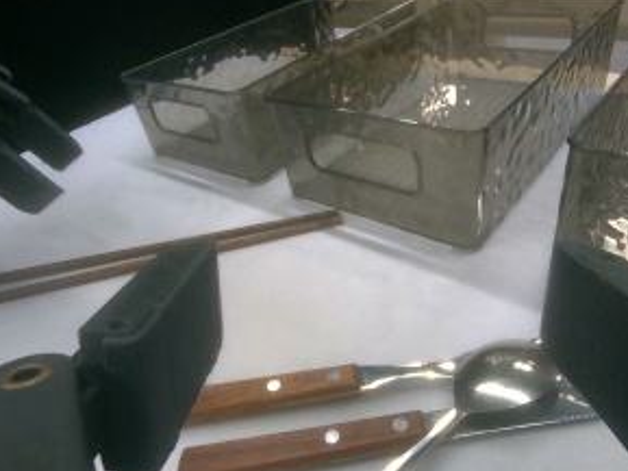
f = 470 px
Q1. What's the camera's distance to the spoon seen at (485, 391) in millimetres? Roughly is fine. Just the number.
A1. 198

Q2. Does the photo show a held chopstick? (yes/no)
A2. no

